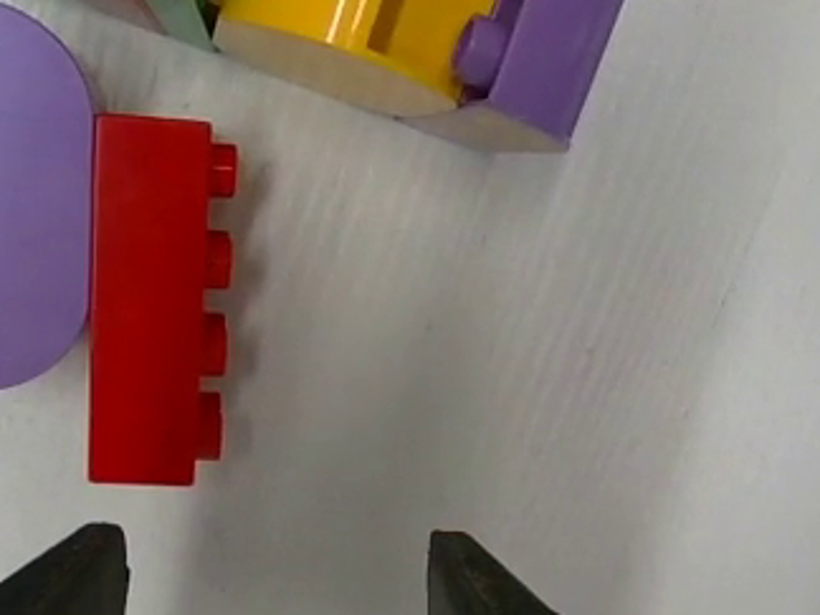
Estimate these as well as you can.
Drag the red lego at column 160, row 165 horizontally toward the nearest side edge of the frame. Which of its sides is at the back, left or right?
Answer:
right
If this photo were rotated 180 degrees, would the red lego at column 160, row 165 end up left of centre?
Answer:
no
